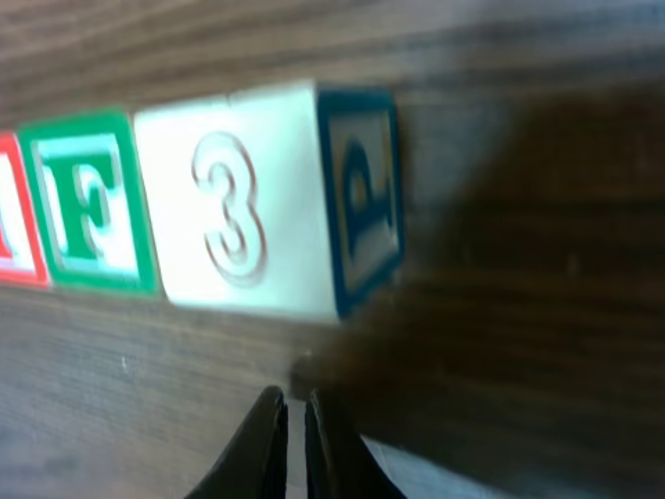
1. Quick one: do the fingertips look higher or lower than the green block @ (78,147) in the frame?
lower
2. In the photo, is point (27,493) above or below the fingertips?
below
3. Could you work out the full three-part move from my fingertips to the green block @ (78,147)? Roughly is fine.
3 centimetres to the left, 6 centimetres up and 0 centimetres back
